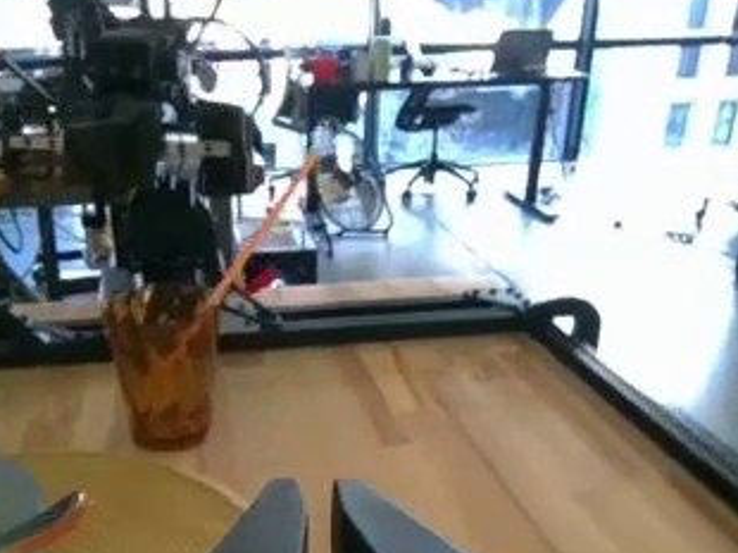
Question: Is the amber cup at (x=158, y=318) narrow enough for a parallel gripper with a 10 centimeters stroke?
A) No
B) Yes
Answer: B

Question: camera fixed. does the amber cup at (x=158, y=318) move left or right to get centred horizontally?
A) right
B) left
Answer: A

